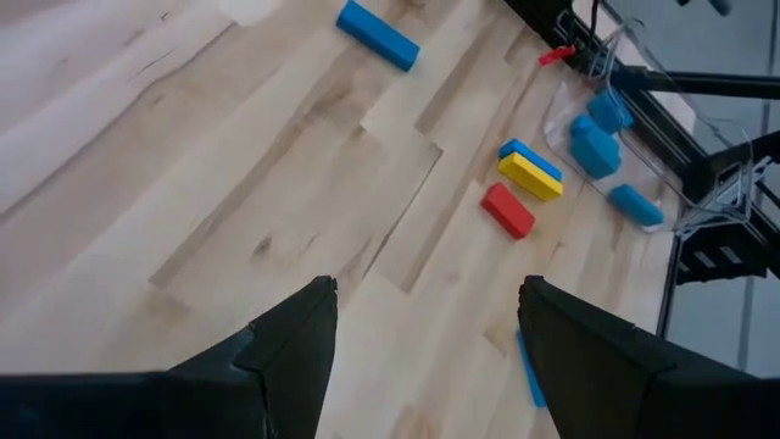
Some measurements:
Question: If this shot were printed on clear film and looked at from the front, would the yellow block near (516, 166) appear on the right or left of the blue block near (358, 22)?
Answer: right

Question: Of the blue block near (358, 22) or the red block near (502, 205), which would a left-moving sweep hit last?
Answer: the blue block

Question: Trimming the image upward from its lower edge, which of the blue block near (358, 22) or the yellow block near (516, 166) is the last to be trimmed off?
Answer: the blue block

